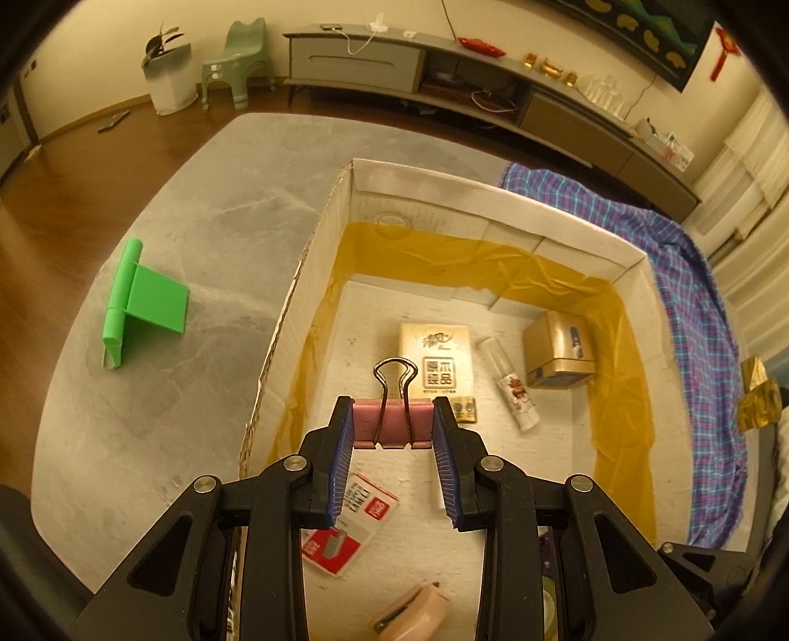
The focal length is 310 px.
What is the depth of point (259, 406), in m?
0.087
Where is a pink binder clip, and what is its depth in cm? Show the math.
Location: (398, 423)
Edge pixels: (354, 403), (432, 402)
Apparent size = sqrt((432 - 354)**2 + (403 - 402)**2) = 78 px
Real size ~ 3.1 cm
Depth = focal length * real size / apparent size = 310 * 3.1 / 78 = 12.3 cm
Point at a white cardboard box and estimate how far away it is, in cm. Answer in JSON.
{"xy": [417, 546], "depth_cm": 17.2}
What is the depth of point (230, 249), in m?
0.259
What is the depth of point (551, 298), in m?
0.234
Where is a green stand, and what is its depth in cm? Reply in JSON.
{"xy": [143, 295], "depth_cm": 18.4}
